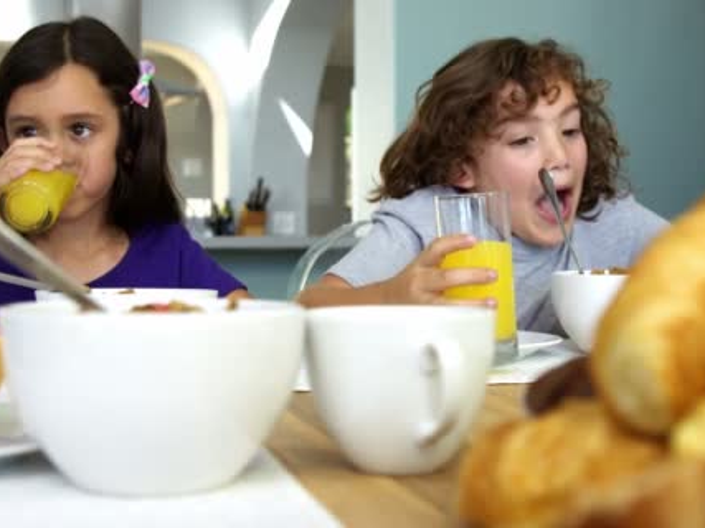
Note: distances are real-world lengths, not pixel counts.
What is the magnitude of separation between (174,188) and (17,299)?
15.1 inches

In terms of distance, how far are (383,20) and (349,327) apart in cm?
236

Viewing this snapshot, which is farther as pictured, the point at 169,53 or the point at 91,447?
the point at 169,53

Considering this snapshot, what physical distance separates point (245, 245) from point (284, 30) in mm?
2462

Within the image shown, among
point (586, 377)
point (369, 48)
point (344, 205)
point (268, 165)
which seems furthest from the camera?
point (344, 205)

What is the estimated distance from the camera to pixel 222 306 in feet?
1.78

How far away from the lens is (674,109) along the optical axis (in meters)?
2.95

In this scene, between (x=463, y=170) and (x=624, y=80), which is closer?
(x=463, y=170)

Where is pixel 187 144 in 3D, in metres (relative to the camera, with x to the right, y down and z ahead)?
(-1.45, -1.05, 8.32)

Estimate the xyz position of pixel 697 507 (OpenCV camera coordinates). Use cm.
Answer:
(8, 6, 21)

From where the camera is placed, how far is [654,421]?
0.91ft

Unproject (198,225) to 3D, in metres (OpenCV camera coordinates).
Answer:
(-0.89, -0.22, 5.47)

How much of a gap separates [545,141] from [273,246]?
79.1 inches

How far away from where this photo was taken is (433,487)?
18.3 inches

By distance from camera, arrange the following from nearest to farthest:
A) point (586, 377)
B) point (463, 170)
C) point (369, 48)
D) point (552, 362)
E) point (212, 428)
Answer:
point (586, 377), point (212, 428), point (552, 362), point (463, 170), point (369, 48)

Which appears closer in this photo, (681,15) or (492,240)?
(492,240)

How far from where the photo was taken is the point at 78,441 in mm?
431

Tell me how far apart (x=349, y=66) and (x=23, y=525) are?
11.1m

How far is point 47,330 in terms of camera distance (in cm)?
41

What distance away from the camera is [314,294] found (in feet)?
4.15

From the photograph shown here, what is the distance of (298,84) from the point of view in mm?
5633

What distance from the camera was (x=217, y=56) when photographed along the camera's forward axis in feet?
19.8

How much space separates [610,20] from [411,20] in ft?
2.13
